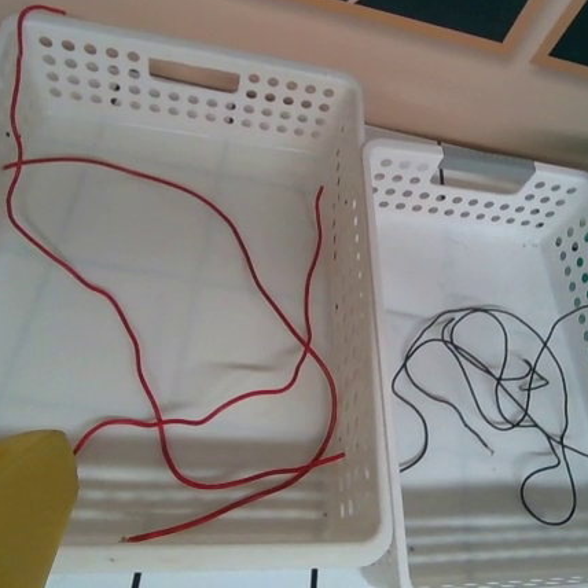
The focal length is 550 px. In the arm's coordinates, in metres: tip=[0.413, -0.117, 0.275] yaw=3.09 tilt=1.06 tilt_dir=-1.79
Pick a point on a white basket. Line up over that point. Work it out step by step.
White basket: at (10, 348)
Where the gripper would land: (224, 551)
Error right in the image ≈ -0.137 m
Error up in the image ≈ 0.115 m
Image right, in the arm's axes = (cos(yaw), sin(yaw)) = (cos(3.09), sin(3.09)) = (-0.999, 0.052)
Image up, in the arm's axes = (-sin(yaw), cos(yaw)) = (-0.052, -0.999)
Move = error right · image right + error up · image up = -0.137 · (-0.999, 0.052) + 0.115 · (-0.052, -0.999) = (0.131, -0.122) m
New position = tip + move = (0.413, -0.117) + (0.131, -0.122) = (0.544, -0.239) m
Length of the move = √(0.131² + (-0.122)²) = 0.179 m
Lined up to begin with (within 0.02 m)? 0.179 ≥ 0.02, so no
